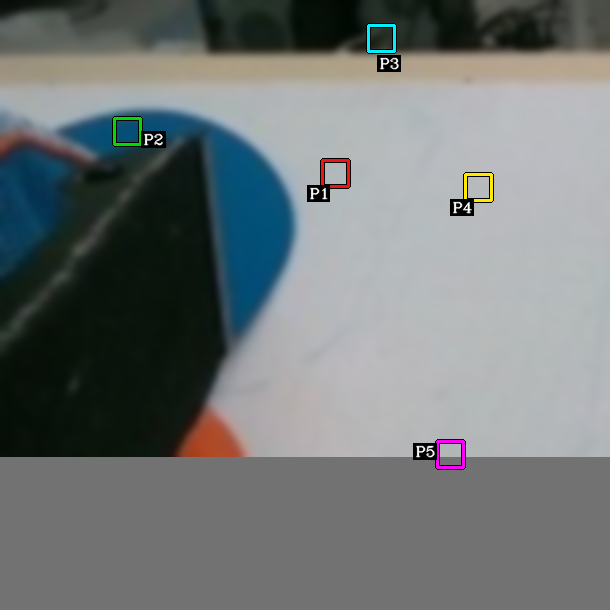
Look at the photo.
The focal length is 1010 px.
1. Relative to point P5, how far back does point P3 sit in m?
1.575 m
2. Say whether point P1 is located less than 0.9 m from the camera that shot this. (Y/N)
Y
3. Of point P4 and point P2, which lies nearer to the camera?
Point P4
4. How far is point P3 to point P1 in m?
1.482 m
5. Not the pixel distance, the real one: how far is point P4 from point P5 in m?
0.128 m
